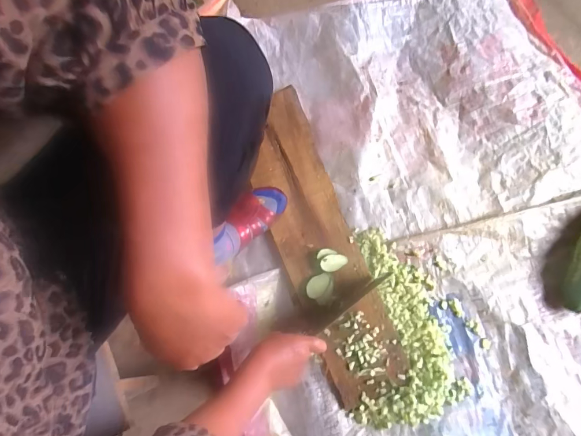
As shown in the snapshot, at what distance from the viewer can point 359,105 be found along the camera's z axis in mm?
776

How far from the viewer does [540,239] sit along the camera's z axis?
713 millimetres

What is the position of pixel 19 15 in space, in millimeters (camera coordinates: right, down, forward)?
(-141, -105, 179)

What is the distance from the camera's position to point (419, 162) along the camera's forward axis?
0.76 m

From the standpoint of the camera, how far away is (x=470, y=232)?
0.71 m

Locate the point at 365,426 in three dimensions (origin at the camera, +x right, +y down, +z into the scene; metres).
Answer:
(0.132, 0.372, 0.634)

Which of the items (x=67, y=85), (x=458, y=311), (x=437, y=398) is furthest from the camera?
(x=458, y=311)

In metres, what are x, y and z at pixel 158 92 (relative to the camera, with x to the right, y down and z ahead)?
(-0.081, -0.077, 0.214)

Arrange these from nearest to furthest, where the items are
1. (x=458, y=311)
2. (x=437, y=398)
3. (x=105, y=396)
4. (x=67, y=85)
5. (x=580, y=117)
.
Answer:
(x=67, y=85), (x=105, y=396), (x=437, y=398), (x=458, y=311), (x=580, y=117)

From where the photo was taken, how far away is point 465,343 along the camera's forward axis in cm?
67.6

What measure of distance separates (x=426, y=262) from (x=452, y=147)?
265 mm

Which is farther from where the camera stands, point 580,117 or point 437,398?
point 580,117

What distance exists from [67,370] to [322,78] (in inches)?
28.38

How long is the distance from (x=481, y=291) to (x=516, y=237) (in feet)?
0.43

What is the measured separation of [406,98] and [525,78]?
25.5cm

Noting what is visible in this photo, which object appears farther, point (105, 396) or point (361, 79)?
point (361, 79)

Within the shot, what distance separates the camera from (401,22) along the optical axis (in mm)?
837

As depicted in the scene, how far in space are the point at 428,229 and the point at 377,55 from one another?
1.358ft

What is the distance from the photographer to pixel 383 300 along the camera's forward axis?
67.3cm

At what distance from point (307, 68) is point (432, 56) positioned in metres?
0.28

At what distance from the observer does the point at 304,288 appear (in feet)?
2.20

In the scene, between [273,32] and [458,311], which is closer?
[458,311]

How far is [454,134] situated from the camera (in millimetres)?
782
